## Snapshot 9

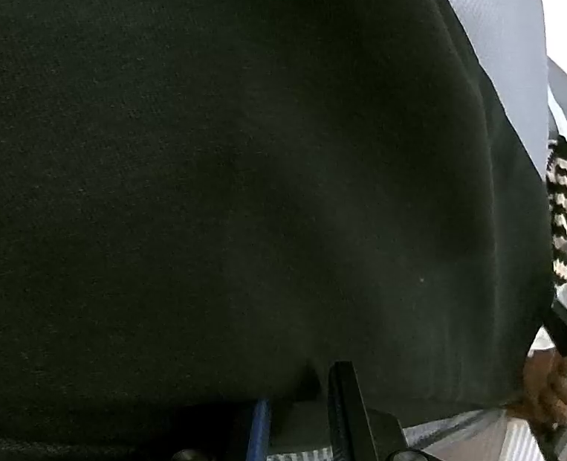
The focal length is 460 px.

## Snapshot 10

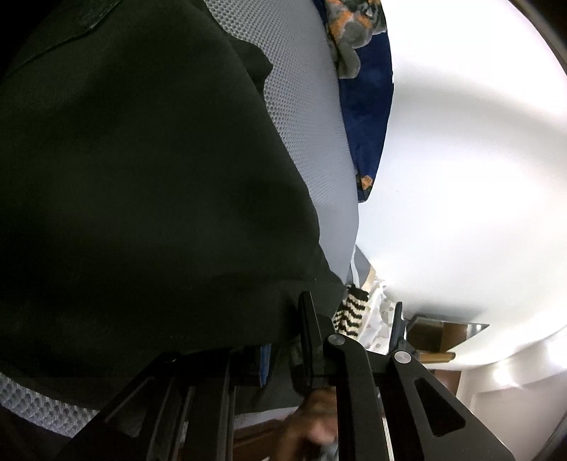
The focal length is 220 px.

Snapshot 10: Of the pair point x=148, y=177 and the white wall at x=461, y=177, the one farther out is the white wall at x=461, y=177.
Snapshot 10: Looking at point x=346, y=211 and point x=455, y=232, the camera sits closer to point x=346, y=211.
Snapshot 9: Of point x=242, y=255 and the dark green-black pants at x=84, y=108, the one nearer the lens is the dark green-black pants at x=84, y=108.
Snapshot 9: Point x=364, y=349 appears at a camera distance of 14.8 centimetres.
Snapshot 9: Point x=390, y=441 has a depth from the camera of 8.6 centimetres.
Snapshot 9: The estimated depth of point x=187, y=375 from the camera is 9.5 centimetres.
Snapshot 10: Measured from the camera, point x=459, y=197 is 50.1 centimetres away.
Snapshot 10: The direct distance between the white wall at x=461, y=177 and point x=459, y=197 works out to 7.6 centimetres.
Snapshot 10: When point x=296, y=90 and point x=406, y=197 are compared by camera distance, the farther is point x=406, y=197.
